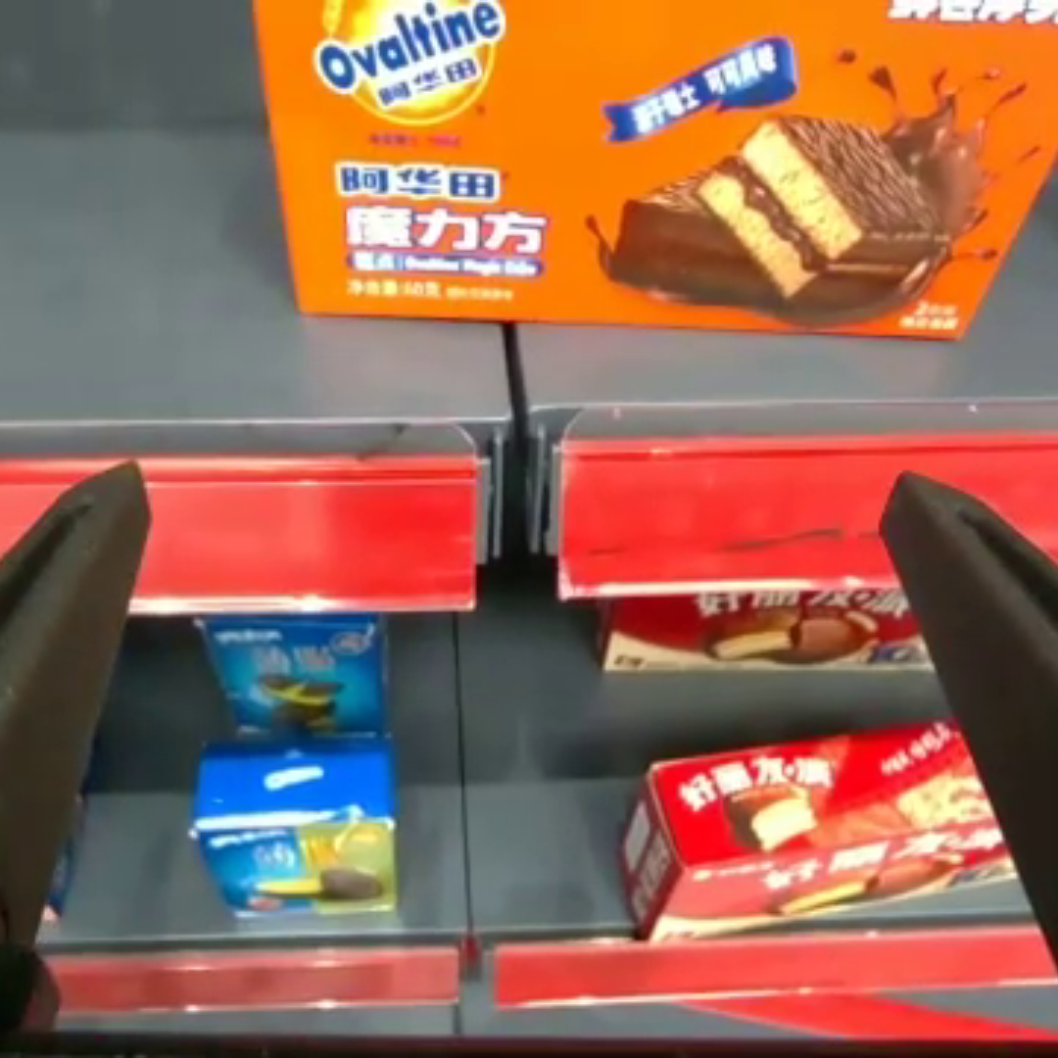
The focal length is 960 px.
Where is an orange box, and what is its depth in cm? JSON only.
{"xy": [742, 163], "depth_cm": 21.3}
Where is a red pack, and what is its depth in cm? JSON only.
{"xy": [783, 833], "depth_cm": 46.8}
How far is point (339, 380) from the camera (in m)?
0.24
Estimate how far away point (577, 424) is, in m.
0.23
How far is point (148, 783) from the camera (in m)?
0.59
